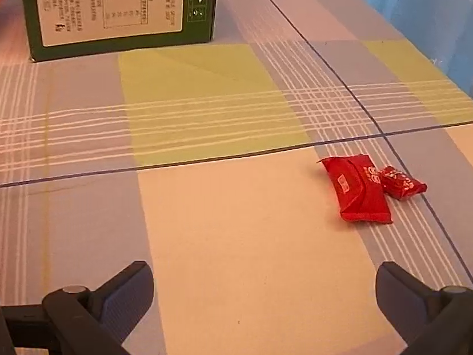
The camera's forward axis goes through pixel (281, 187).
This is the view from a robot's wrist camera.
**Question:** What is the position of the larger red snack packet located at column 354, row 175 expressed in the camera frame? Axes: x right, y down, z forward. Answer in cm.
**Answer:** 6.5, 0.8, 31.1

